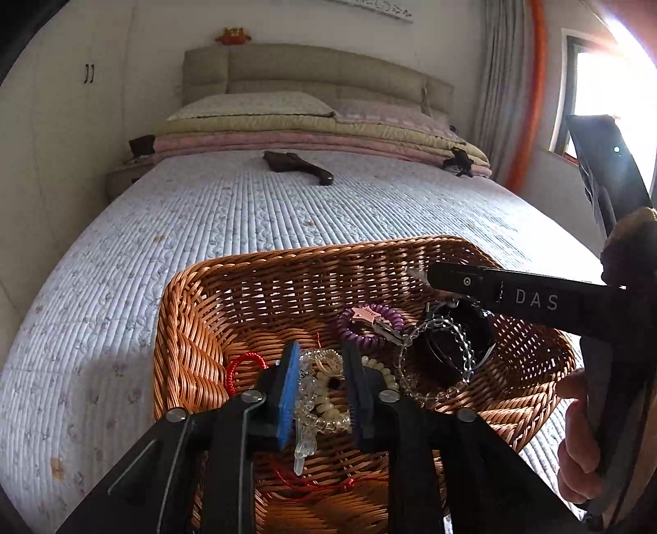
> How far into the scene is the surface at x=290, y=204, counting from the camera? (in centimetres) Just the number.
42.7
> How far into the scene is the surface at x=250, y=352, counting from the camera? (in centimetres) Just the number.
17.5
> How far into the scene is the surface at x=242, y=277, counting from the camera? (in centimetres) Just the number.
17.7
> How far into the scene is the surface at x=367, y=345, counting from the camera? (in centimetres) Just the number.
17.2
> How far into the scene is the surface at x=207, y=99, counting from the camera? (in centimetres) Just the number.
83.6
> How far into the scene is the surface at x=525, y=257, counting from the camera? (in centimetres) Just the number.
40.3
